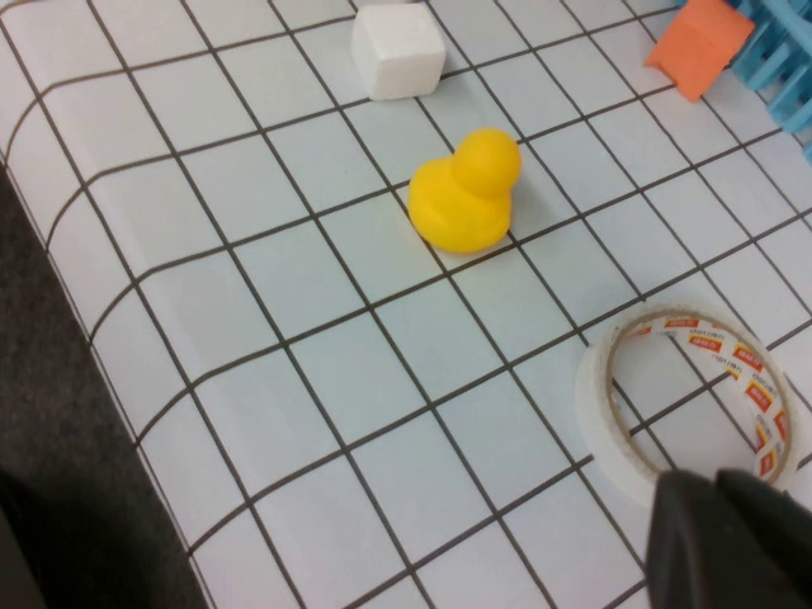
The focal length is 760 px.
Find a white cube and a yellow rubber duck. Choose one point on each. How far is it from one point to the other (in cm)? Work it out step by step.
White cube: pixel (399, 50), depth ≈ 35.6 cm
Yellow rubber duck: pixel (458, 190), depth ≈ 32.7 cm
Difference across the image ≈ 7.4 cm
Depth difference = 35.6 - 32.7 = 2.9 cm
Total distance = sqrt(difference across the image^2 + depth difference^2) = sqrt(7.4^2 + 2.9^2) = 7.9 cm
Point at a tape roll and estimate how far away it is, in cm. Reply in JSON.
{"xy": [700, 330], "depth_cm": 33.8}
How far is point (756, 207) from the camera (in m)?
0.40
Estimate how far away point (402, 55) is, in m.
0.36
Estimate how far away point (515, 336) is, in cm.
32.8
